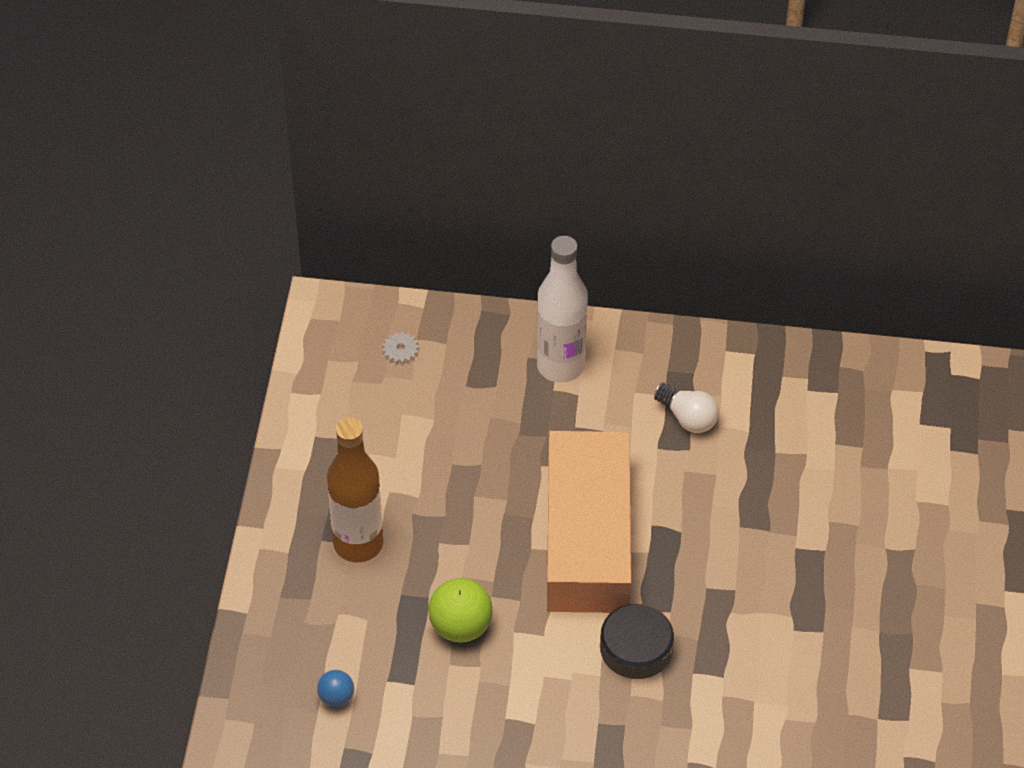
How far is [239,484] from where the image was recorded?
406.7 cm

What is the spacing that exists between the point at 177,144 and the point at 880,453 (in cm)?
163.8

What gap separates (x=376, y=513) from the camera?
312.3cm

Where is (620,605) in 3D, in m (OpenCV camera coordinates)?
(0.126, 0.258, 3.127)

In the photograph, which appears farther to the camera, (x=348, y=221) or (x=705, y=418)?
(x=348, y=221)

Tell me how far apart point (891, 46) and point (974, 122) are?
0.158m

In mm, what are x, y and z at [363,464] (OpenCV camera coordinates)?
(-169, 91, 3054)

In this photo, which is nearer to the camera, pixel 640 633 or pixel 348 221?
pixel 640 633

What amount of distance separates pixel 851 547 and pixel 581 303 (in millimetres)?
435

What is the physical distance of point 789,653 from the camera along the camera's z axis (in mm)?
3109

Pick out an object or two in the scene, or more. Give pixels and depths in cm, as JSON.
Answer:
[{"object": "can", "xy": [636, 641], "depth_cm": 307.7}, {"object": "ball", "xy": [335, 688], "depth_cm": 303.4}]

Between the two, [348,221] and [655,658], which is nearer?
[655,658]

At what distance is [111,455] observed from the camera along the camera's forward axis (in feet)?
13.447

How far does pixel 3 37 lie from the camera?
4.622 metres

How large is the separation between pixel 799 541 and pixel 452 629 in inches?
17.33

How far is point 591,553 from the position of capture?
311.0 centimetres

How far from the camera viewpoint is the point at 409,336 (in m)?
3.372

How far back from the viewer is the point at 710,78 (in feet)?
10.427
